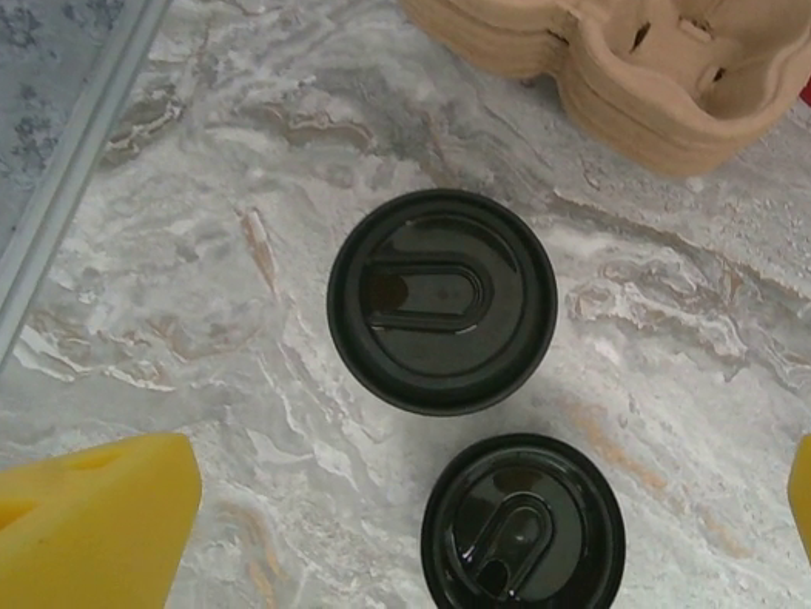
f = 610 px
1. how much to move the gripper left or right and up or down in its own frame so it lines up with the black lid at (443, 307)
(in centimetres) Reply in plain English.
Shift 1.8 cm to the left and 4.8 cm down.
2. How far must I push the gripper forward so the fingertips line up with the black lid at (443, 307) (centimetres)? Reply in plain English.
12.3 cm in the pointing direction.
